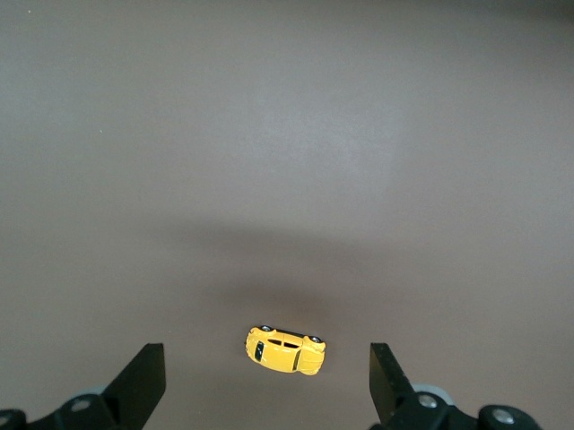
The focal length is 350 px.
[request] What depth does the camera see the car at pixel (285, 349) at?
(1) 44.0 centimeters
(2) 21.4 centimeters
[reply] (1) 44.0 centimeters
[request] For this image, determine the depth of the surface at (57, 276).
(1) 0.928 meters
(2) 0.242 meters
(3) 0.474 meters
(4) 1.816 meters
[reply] (3) 0.474 meters
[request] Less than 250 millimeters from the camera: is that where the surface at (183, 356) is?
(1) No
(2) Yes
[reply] (1) No
